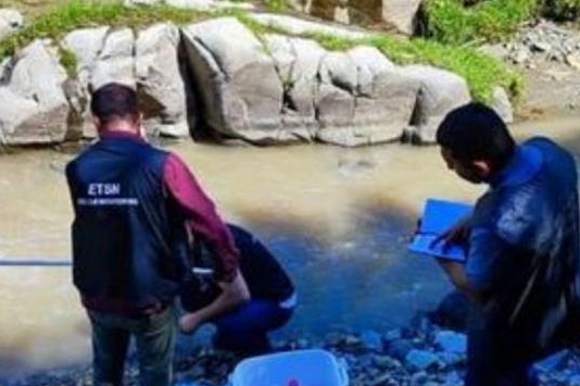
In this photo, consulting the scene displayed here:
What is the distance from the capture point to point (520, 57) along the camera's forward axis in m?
14.6

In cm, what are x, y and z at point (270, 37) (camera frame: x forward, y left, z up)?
(1205, 24, 191)

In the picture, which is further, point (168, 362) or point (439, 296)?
point (439, 296)

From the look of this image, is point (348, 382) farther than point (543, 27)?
No

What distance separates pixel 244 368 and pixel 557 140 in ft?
26.2

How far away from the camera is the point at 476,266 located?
4288 mm

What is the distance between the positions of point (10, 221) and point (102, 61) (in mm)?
2592

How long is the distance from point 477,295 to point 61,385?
12.1 feet

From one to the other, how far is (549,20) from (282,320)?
1023 cm

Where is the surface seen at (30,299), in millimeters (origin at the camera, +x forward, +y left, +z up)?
(8388, 2244, -924)

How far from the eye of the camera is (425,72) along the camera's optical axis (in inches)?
481

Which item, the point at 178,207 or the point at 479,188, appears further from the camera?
the point at 479,188

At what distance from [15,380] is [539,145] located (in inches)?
178

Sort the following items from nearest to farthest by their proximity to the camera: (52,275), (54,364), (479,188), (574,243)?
(574,243)
(54,364)
(52,275)
(479,188)

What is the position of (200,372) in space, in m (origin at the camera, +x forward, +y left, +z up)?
(6.81, 0.62, -1.24)

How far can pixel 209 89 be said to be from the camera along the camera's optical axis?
39.0ft

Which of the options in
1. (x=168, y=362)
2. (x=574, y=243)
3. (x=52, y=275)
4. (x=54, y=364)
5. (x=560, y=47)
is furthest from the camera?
(x=560, y=47)

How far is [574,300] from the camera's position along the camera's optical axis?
14.9ft

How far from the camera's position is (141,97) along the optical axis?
1174 cm

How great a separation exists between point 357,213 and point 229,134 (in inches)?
89.4

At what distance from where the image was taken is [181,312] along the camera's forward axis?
19.5 feet

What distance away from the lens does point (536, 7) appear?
50.6 feet

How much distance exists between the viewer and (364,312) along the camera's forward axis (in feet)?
27.9
